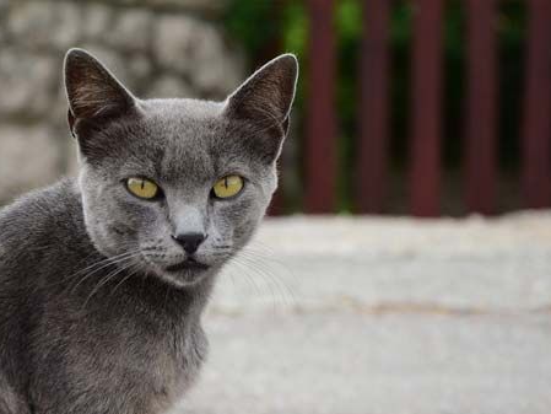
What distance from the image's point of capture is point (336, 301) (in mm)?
4687

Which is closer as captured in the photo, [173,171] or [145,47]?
[173,171]

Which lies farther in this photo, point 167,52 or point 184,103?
point 167,52

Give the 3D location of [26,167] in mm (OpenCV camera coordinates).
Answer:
(-1536, -242, 6665)

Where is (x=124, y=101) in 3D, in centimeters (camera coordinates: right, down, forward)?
(-34, -24, 246)

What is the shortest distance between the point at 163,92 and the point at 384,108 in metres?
1.47

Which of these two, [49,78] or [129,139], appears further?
[49,78]

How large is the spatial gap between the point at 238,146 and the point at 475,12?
12.9 feet

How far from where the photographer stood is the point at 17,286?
93.1 inches

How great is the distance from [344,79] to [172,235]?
21.7ft

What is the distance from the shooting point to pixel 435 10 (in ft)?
20.1

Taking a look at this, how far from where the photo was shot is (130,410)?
7.70ft

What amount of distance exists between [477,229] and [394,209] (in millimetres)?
3740

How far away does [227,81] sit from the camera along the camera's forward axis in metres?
7.12

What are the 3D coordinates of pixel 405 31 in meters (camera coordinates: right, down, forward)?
(1.02, -1.38, 8.47)

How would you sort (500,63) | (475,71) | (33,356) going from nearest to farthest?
(33,356), (475,71), (500,63)

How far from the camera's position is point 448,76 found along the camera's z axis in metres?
9.85

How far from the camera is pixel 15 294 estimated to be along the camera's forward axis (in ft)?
7.71

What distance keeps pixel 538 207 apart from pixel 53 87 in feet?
10.0

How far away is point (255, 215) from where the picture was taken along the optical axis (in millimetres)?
2572

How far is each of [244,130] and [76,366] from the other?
68 centimetres

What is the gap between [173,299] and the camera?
8.23ft

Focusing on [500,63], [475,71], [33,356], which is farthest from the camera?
[500,63]
